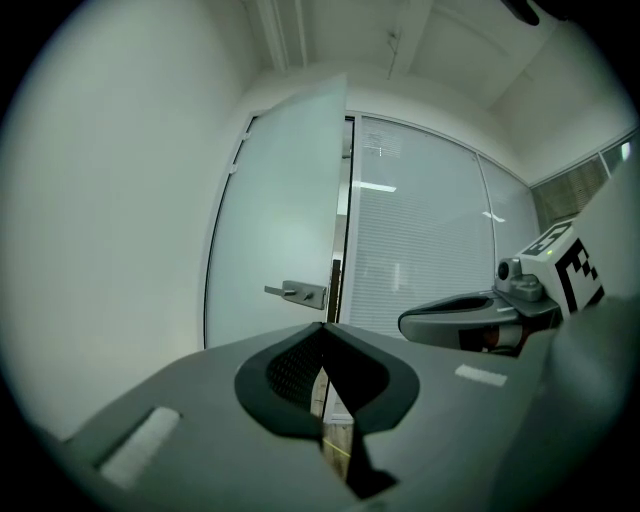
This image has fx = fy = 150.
camera-to-point column 221, row 323 distance	770 mm
point column 356, row 256 depth value	797 mm
true distance point column 356, row 256 to point column 317, row 177	449 mm
lens-to-point column 354, row 264 distance	787 mm
point column 364, row 153 camera range	861 mm
